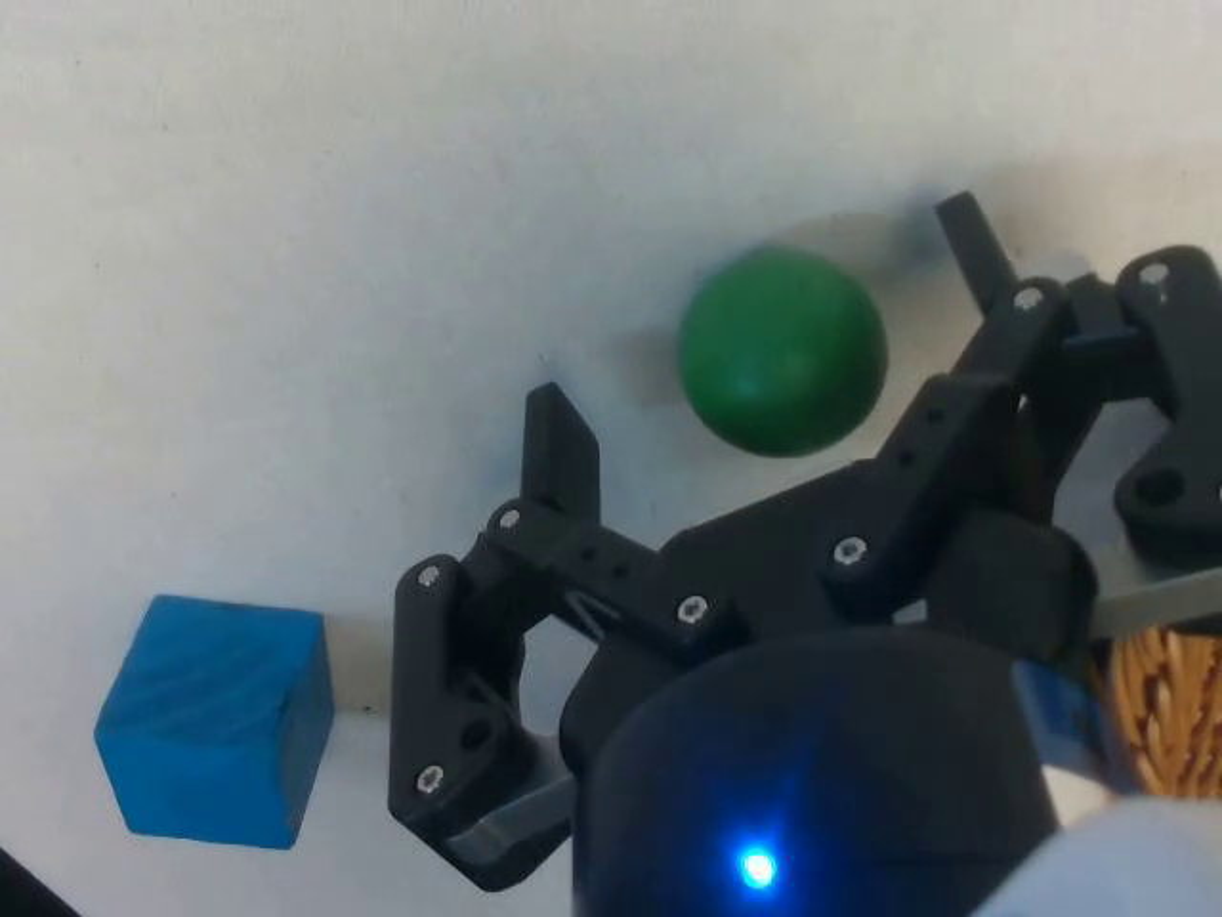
To grasp the small green ball, what opening width is needed? Answer in a sentence.
The real width of the small green ball is roughly 1.6in.

To grasp the blue cube, what opening width is needed? Answer in a sentence.
The real width of the blue cube is roughly 2.7in.

